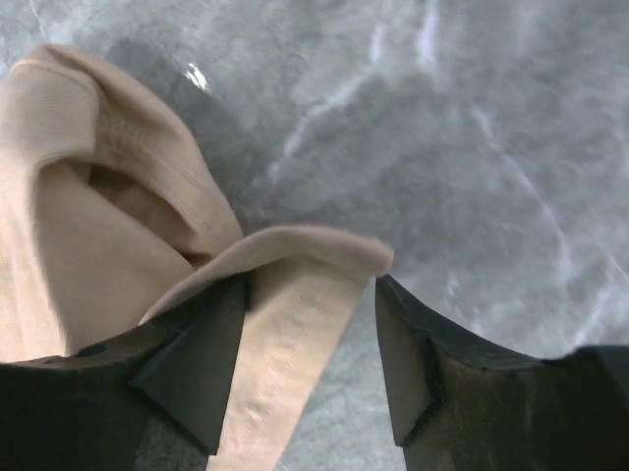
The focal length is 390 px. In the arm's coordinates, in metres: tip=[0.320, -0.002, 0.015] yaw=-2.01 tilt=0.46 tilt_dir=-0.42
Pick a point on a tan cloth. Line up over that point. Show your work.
Tan cloth: pixel (119, 225)
Where the gripper would land: (309, 279)
Offset right in the picture ≈ -0.059 m
Offset up in the picture ≈ 0.031 m
Picture right, in the arm's axes = (cos(yaw), sin(yaw)) = (cos(-2.01), sin(-2.01)) = (-0.425, -0.905)
Picture up, in the arm's axes = (-sin(yaw), cos(yaw)) = (0.905, -0.425)
Move = offset right × picture right + offset up × picture up = -0.059 × (-0.425, -0.905) + 0.031 × (0.905, -0.425) = (0.053, 0.040) m
Target = tip + move = (0.320, -0.002) + (0.053, 0.040) = (0.373, 0.038) m
Length of the move = √(0.053² + 0.040²) = 0.066 m
Lined up already (within 0.02 m)? 0.066 ≥ 0.02, so no
